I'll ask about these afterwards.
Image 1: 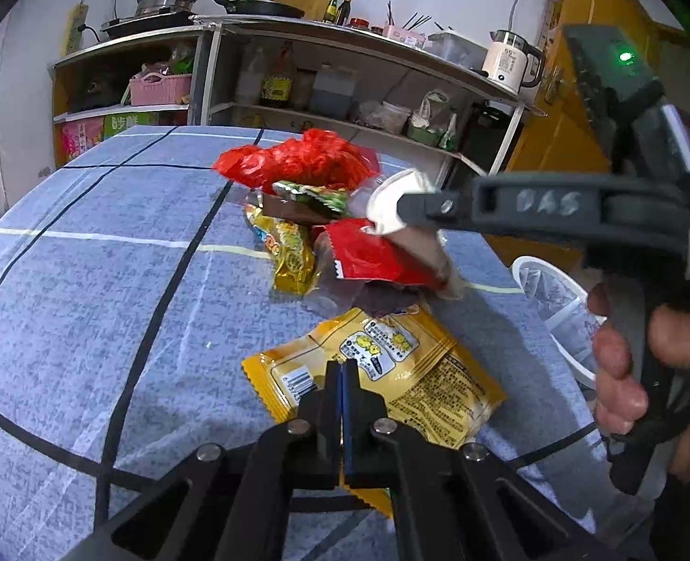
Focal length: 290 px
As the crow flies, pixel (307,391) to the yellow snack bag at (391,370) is forty-three millimetres.
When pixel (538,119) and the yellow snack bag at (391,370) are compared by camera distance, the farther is pixel (538,119).
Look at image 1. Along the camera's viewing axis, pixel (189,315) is one hundred thirty-nine millimetres out.
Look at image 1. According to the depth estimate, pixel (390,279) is one hundred forty-eight millimetres from the camera.
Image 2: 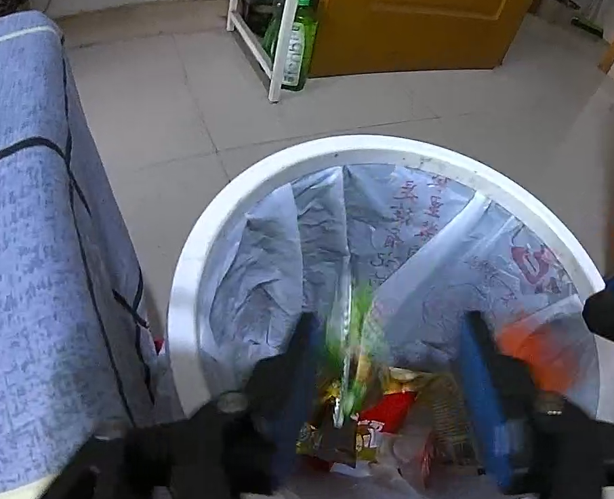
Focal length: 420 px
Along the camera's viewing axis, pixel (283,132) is eight hundred seventy-eight millimetres out.
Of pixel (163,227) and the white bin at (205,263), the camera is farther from pixel (163,227).
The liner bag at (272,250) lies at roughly two hundred fifty-three millimetres from the camera.
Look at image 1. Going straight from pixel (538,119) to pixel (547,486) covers one thousand two hundred six millimetres.
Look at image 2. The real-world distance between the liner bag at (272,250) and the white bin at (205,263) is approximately seventy-five millimetres.
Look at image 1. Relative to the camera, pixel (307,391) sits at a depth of one hundred fifteen millimetres.
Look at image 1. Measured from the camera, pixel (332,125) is one thousand one hundred thirty-nine millimetres away.
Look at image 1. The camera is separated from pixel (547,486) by one hundred three millimetres.
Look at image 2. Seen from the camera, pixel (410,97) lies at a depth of one thousand fifty-five millimetres.
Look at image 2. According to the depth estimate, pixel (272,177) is two hundred nineteen millimetres from the camera.
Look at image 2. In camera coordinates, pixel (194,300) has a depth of one hundred sixty-nine millimetres.
